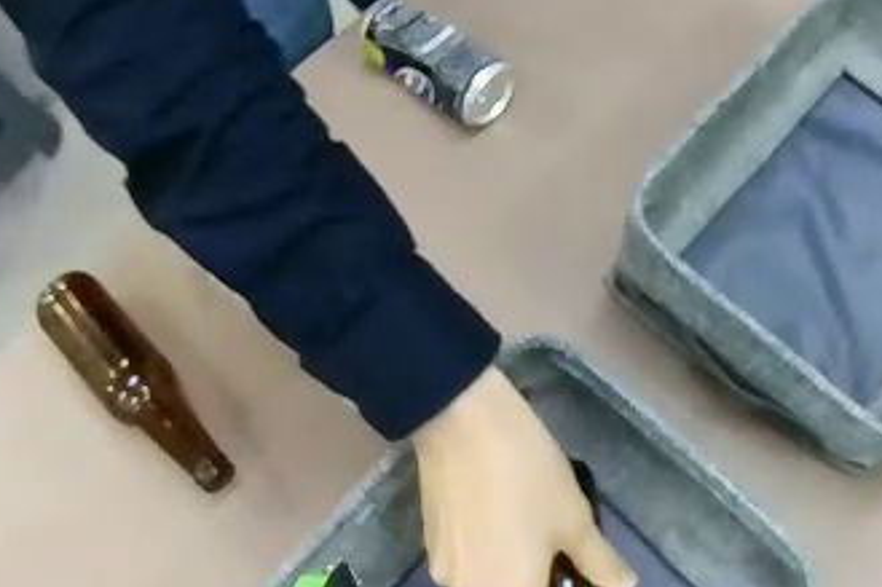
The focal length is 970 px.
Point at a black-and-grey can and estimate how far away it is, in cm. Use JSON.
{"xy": [424, 52], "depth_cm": 67.3}
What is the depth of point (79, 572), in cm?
60.6
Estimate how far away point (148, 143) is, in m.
0.420
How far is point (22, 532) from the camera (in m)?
0.616
